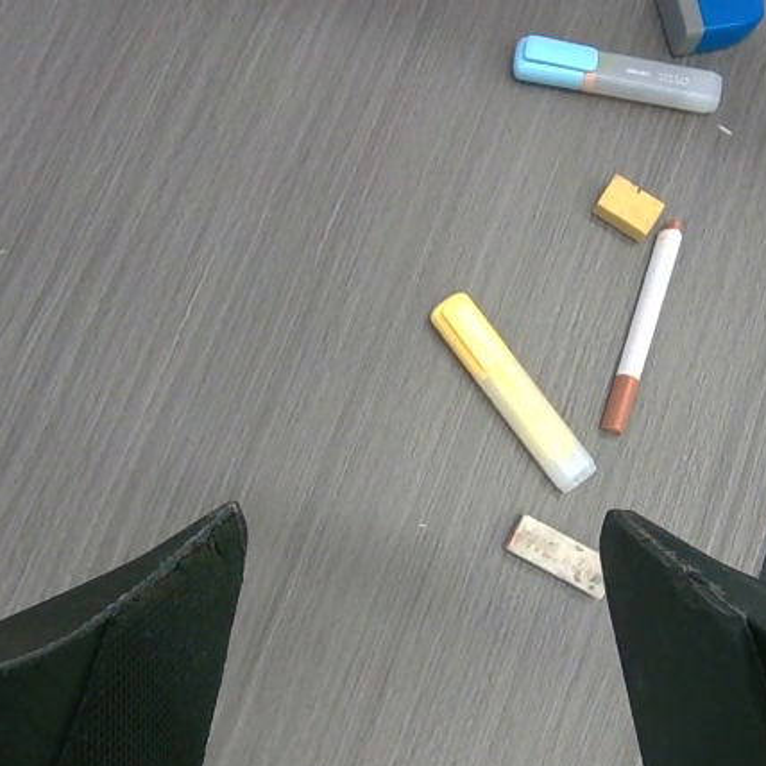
Relative to the hand, does the yellow marker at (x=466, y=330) fall on the left or right?
Answer: Right
Along the gripper's pointing direction, would the yellow marker lie beyond a 15 cm advance? (Y/N)
Answer: Y
